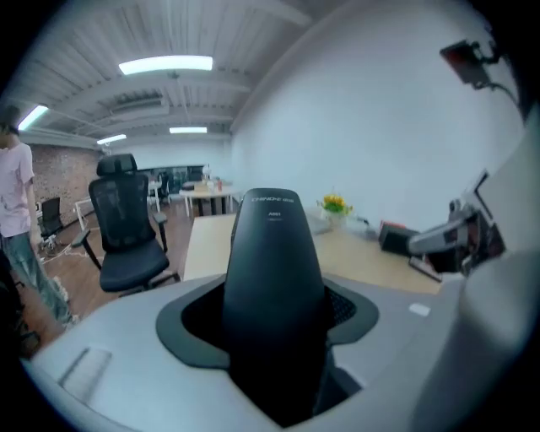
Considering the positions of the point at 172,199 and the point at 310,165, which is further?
the point at 172,199

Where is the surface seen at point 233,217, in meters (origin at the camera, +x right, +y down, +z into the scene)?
(-0.233, 0.020, 0.794)

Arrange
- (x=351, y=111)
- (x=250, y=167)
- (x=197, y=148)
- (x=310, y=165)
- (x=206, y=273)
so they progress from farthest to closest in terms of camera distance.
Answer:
(x=197, y=148) → (x=250, y=167) → (x=310, y=165) → (x=351, y=111) → (x=206, y=273)

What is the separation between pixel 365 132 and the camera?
636mm

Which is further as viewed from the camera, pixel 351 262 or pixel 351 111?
pixel 351 111

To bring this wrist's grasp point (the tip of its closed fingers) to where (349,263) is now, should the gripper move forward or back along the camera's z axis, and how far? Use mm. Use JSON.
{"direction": "forward", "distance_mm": 280}

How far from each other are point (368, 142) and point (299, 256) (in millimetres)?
968

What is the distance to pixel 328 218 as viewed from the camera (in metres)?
0.73

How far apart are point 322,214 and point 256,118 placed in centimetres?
244.9

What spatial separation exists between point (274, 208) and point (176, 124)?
5.71m

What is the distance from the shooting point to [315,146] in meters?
1.06

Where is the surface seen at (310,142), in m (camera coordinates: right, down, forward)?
(0.392, -0.702, 1.111)

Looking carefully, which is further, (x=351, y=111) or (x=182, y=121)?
(x=182, y=121)

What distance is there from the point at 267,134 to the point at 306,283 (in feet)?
7.31

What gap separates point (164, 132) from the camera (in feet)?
10.76

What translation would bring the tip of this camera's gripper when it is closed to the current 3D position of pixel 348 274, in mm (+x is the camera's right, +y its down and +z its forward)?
(237, 137, 230)

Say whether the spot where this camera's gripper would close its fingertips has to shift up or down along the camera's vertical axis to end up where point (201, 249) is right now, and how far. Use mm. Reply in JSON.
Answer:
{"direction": "down", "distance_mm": 81}

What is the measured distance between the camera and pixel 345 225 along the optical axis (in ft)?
2.15

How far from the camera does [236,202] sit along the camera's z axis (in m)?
4.10

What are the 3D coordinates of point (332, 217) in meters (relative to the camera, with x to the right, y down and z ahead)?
(0.370, 0.019, 0.711)

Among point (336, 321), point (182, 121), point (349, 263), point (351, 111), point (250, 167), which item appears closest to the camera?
point (336, 321)

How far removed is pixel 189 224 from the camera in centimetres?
235.4

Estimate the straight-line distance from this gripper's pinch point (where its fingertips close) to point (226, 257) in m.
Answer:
0.35

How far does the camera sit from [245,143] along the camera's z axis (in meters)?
2.86

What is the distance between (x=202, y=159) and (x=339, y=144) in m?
5.13

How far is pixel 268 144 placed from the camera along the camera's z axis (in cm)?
185.8

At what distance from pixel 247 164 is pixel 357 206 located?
2602 millimetres
